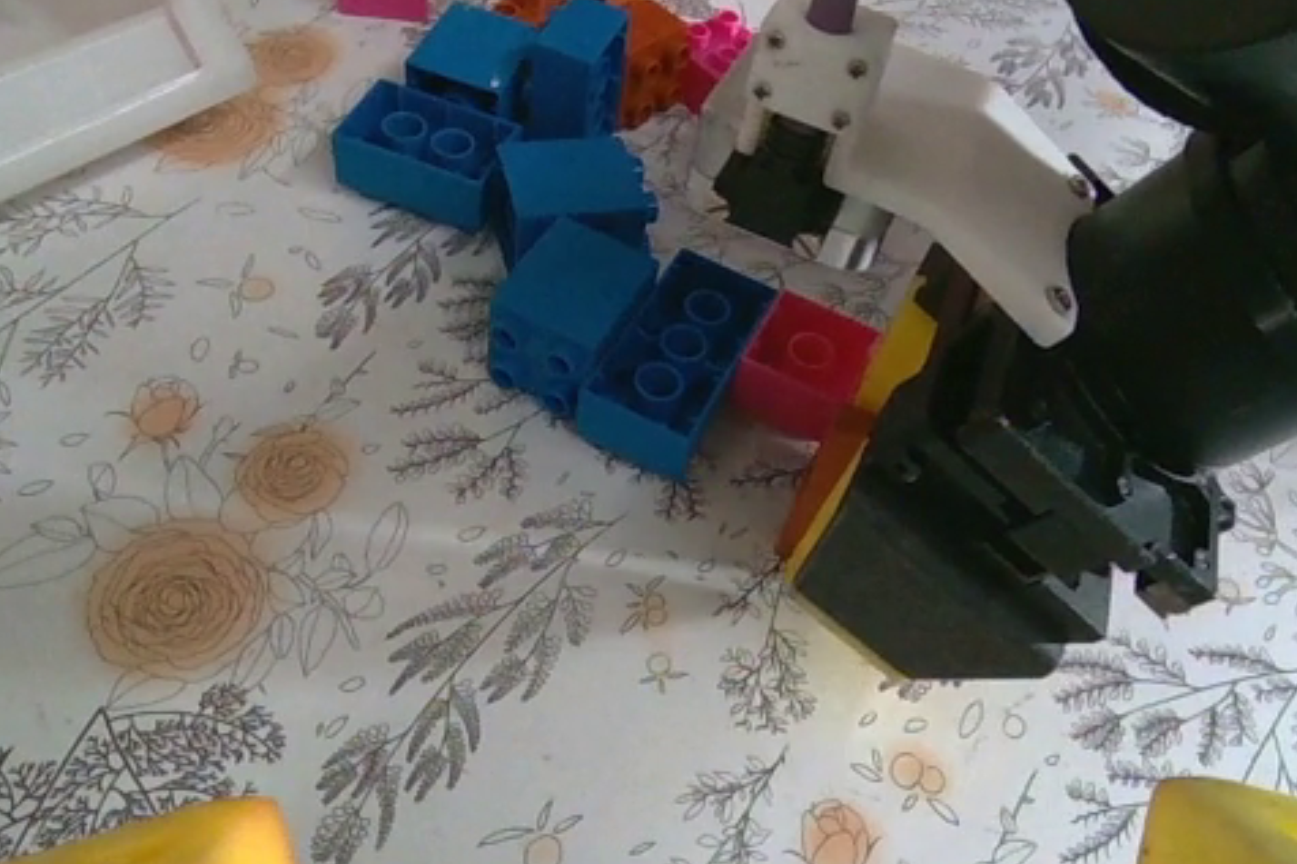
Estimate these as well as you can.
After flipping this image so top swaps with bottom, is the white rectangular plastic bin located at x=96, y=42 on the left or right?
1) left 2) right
1
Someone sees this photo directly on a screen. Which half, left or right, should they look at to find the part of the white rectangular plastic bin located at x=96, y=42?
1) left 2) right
1
